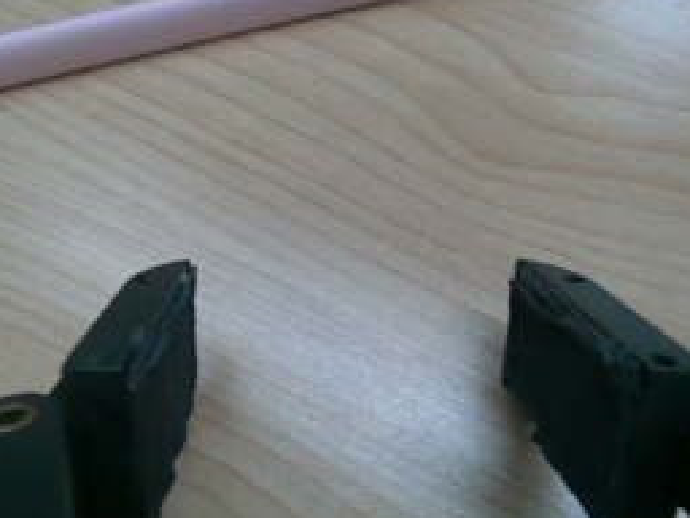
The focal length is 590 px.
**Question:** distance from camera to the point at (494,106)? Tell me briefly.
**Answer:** 142 millimeters or so.

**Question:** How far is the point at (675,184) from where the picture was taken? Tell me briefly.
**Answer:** About 131 millimeters from the camera.

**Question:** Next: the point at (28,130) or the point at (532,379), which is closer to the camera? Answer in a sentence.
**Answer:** The point at (532,379) is closer to the camera.

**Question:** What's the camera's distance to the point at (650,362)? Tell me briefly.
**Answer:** Maybe 66 millimeters.

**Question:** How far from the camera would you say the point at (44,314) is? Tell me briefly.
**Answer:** 116 millimeters.

